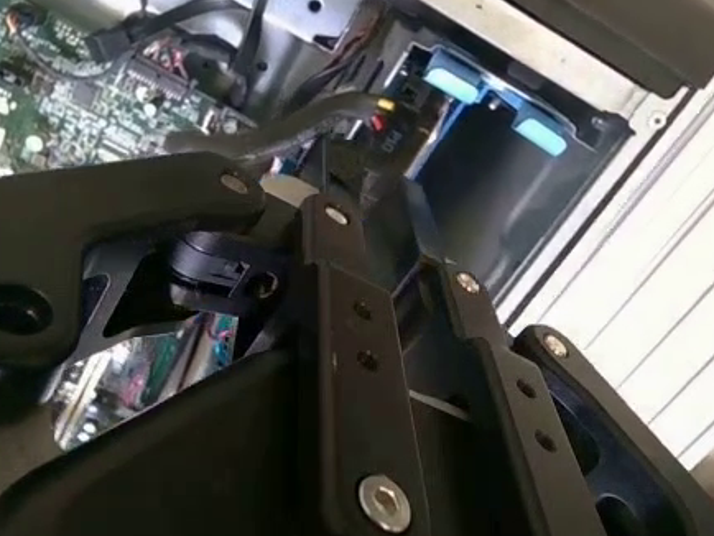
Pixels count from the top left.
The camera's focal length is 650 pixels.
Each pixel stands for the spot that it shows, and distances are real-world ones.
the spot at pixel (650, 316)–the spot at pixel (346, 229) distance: 13.9 inches.
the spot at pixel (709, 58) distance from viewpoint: 6.7 inches.
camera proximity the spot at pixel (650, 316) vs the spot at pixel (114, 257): The spot at pixel (114, 257).
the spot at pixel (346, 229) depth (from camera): 4.6 inches.
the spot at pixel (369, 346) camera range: 3.4 inches.
